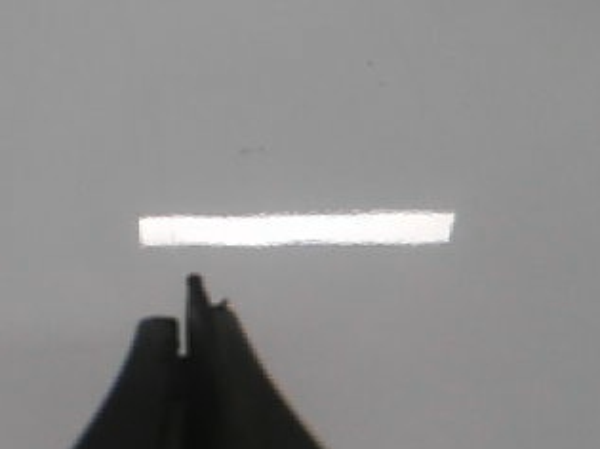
Query: How far away does pixel (x=311, y=174) sit from the point where this was shot?
Result: 33.2 centimetres.
Query: Please tell me the depth of pixel (x=288, y=278) as seen from the camera.
Result: 33.0 centimetres.
Query: Depth to pixel (x=406, y=117), please.
Result: 33.5 centimetres.
Query: What's the 3D distance pixel (x=16, y=312) to pixel (x=311, y=174)?
Result: 11.4 centimetres.
Query: How distant is pixel (x=237, y=181) from pixel (x=288, y=278)?
Result: 3.8 centimetres.
Query: From the camera, how far is pixel (x=237, y=181)?
Result: 33.0 centimetres.
Query: Pixel (x=16, y=312): more than 20 centimetres from the lens or not? (Y/N)
Result: Y.
Query: How far from the camera would you say pixel (x=248, y=8) is?
Result: 33.3 centimetres.
